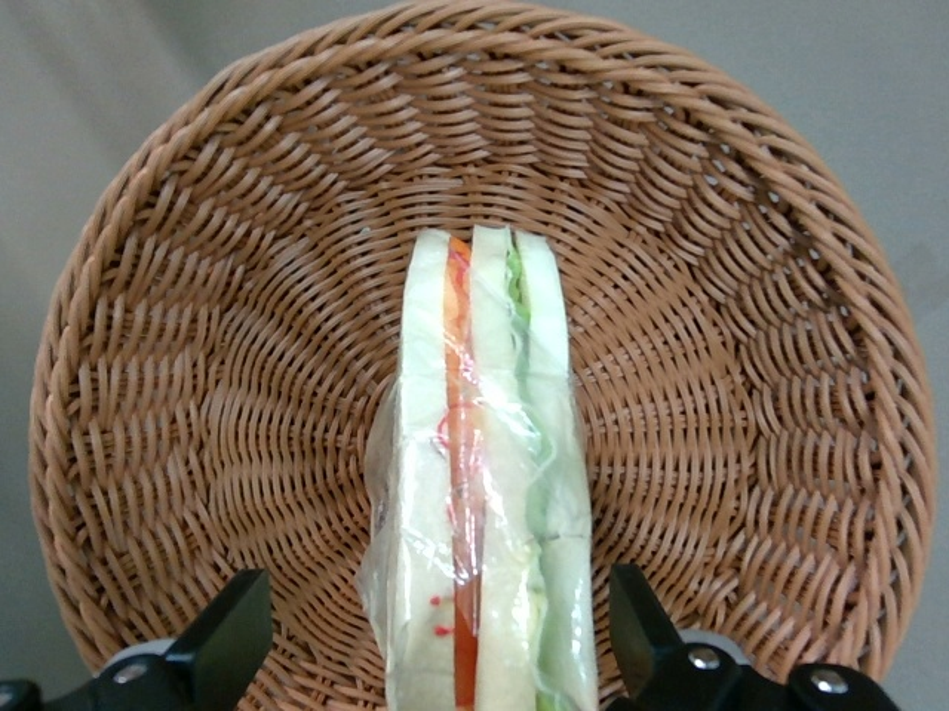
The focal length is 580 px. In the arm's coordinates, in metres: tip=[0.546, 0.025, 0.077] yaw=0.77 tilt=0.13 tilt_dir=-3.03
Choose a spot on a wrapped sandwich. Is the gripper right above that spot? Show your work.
Wrapped sandwich: at (482, 489)
Spot straight below the gripper: (436, 547)
Offset right in the image ≈ 0.015 m
Offset up in the image ≈ 0.021 m
Image right, in the arm's axes = (cos(yaw), sin(yaw)) = (cos(0.77), sin(0.77)) = (0.718, 0.696)
Image up, in the arm's axes = (-sin(yaw), cos(yaw)) = (-0.696, 0.718)
Move = offset right × image right + offset up × image up = 0.015 × (0.718, 0.696) + 0.021 × (-0.696, 0.718) = (-0.004, 0.026) m
Target = tip + move = (0.546, 0.025) + (-0.004, 0.026) = (0.542, 0.051) m
Distance to move = √((-0.004)² + 0.026²) = 0.026 m
Lined up (within 0.02 m)? 0.026 ≥ 0.02, so no
